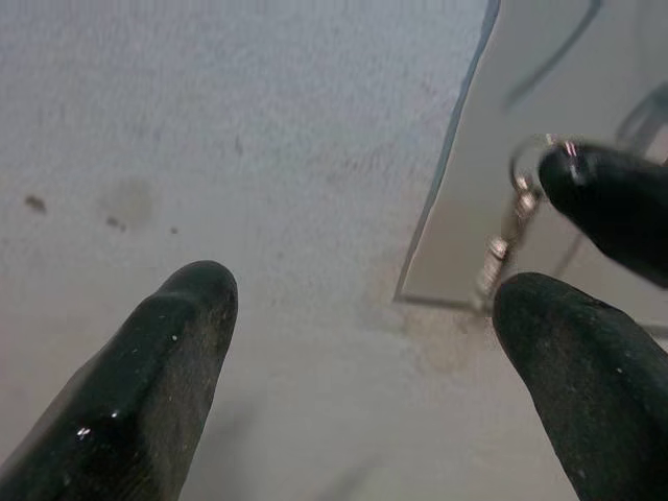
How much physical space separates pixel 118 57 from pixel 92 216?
7.4 centimetres

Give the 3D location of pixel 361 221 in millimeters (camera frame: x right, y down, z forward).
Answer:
(12, -17, 219)

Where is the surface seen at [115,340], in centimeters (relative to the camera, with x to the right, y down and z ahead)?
(-3.5, 1.3, 6.6)

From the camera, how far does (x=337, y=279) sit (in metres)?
0.23

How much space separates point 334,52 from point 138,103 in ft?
0.29

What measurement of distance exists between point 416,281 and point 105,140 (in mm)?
170

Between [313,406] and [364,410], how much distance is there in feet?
0.11

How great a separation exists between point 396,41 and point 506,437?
0.28m

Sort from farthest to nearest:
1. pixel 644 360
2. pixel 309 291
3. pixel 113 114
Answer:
pixel 309 291 → pixel 113 114 → pixel 644 360

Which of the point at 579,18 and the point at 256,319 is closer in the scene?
the point at 579,18

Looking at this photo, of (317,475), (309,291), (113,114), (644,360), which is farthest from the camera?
(317,475)

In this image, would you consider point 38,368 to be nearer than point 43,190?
No

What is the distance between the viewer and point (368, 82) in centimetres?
18.8

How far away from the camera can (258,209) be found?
0.687 ft

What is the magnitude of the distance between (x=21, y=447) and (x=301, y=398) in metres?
0.23

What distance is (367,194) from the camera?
21.2 centimetres

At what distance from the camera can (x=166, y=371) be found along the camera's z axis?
0.207ft

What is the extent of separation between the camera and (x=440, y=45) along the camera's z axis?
184 millimetres

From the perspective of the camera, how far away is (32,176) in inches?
7.47

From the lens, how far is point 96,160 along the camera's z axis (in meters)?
0.19

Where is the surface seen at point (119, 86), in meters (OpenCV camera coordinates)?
(-0.093, -0.071, 0.177)

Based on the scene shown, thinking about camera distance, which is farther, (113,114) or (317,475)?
(317,475)

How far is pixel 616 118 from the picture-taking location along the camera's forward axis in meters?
0.21
